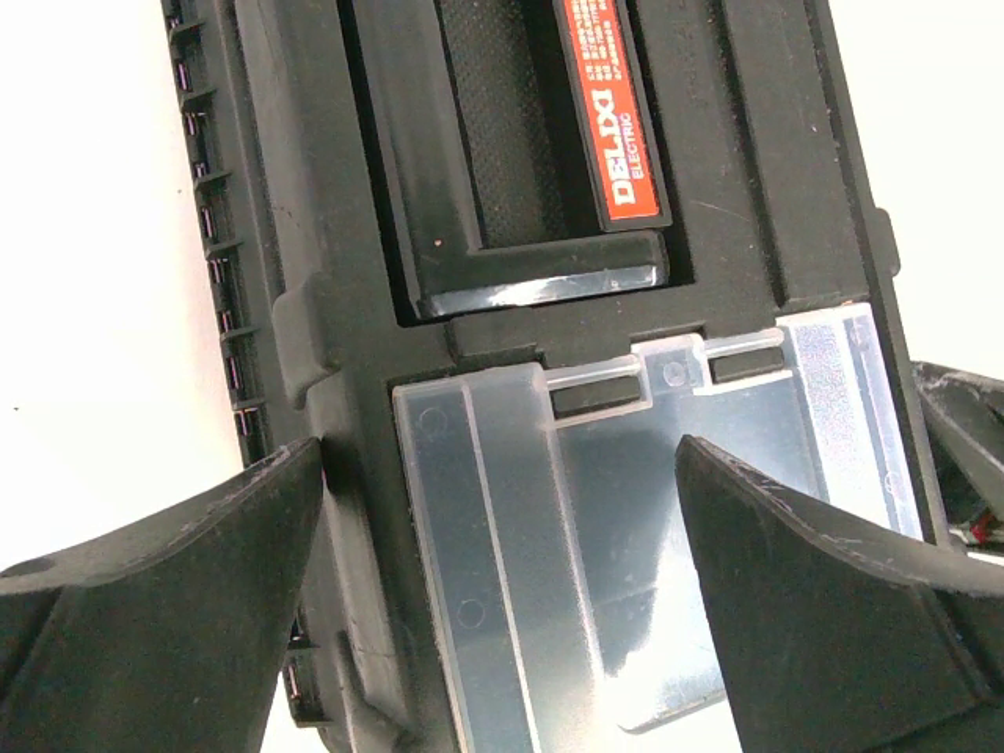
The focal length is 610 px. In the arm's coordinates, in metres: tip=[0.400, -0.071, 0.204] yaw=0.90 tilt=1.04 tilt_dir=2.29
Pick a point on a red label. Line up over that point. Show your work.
Red label: at (598, 35)
Going straight down, the gripper lands at: (479, 455)
Gap right in the picture ≈ 0.037 m
Gap up in the picture ≈ 0.132 m
Picture right, in the arm's axes = (cos(yaw), sin(yaw)) = (cos(0.90), sin(0.90)) = (0.622, 0.783)
Picture up, in the arm's axes = (-sin(yaw), cos(yaw)) = (-0.783, 0.622)
Move = gap right × picture right + gap up × picture up = 0.037 × (0.622, 0.783) + 0.132 × (-0.783, 0.622) = (-0.080, 0.111) m
Goal = tip + move = (0.400, -0.071) + (-0.080, 0.111) = (0.320, 0.040) m
Distance to move = √((-0.080)² + 0.111²) = 0.137 m
Lined up already (within 0.02 m)? 0.137 ≥ 0.02, so no
